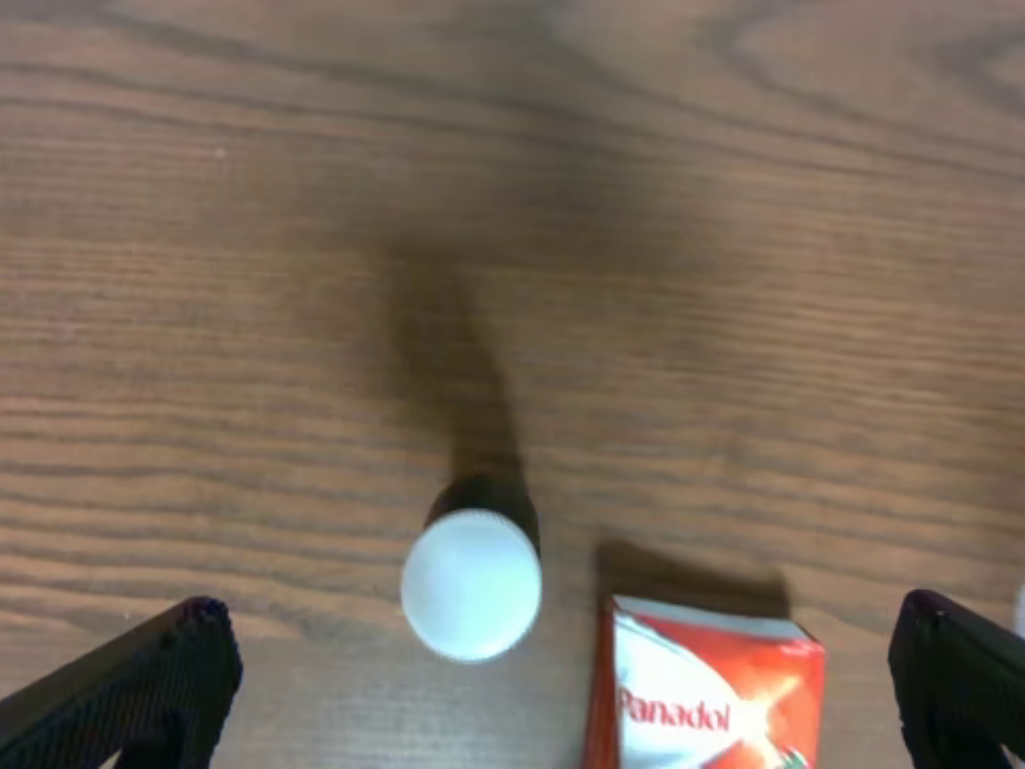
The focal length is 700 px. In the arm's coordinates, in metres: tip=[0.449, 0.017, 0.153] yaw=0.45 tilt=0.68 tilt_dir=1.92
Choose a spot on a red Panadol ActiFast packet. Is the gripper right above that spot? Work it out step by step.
Red Panadol ActiFast packet: at (705, 673)
Where the gripper would land: (523, 601)
Offset right in the picture ~ 0.061 m
Offset up in the picture ~ -0.028 m
Picture right, in the arm's axes = (cos(yaw), sin(yaw)) = (cos(0.45), sin(0.45)) = (0.900, 0.435)
Picture up, in the arm's axes = (-sin(yaw), cos(yaw)) = (-0.435, 0.900)
Move = offset right * picture right + offset up * picture up = 0.061 * (0.900, 0.435) + (-0.028) * (-0.435, 0.900) = (0.067, 0.001) m
New position = tip + move = (0.449, 0.017) + (0.067, 0.001) = (0.516, 0.018) m
Length of the move = sqrt(0.067**2 + 0.001**2) = 0.067 m
Lined up (within 0.02 m)? 0.067 >= 0.02, so no
